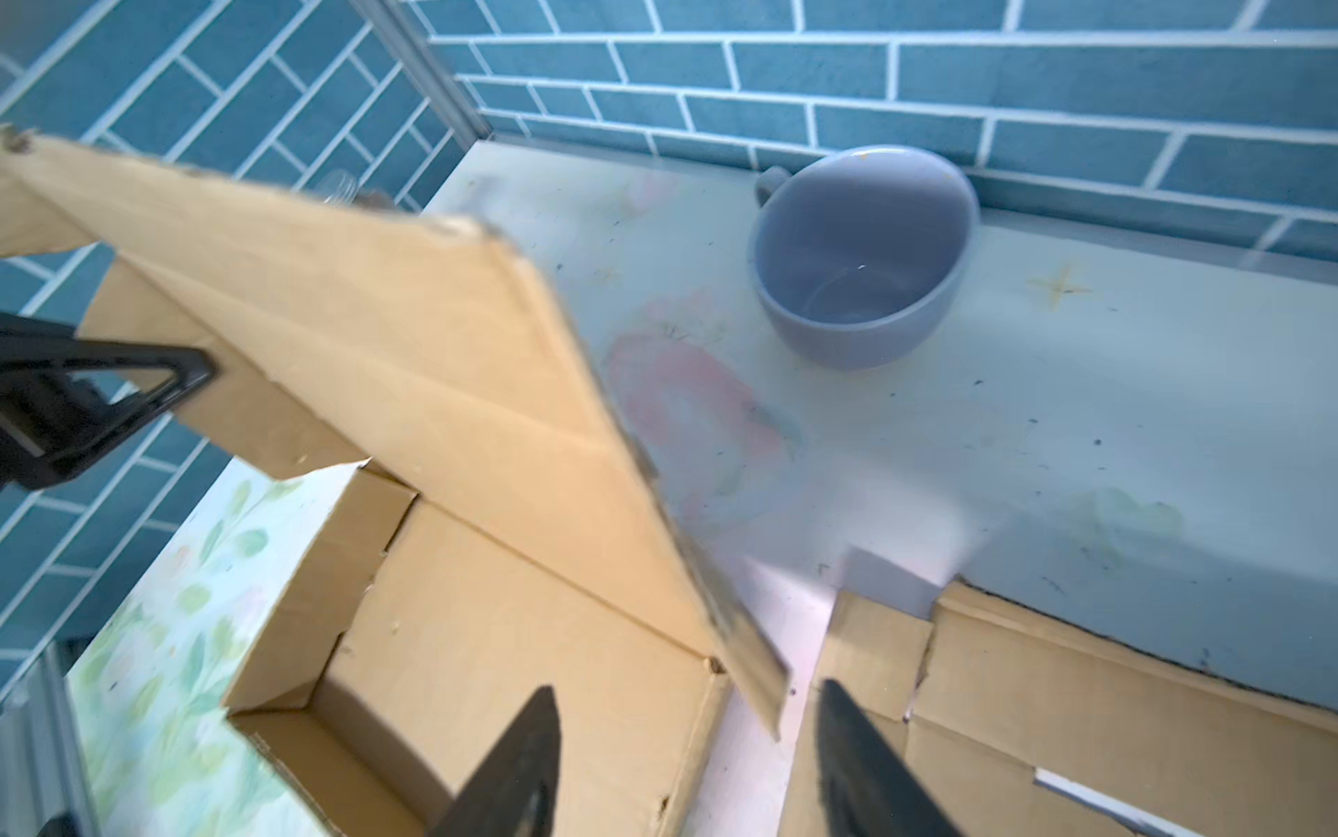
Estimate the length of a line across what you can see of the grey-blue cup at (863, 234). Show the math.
Actual size ≈ 12.3 cm
Opposite edges: (863, 148), (863, 368)
Size in the image = 368 - 148 = 220 px
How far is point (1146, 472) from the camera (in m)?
0.238
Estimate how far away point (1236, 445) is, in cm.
23.0
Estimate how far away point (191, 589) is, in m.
0.465
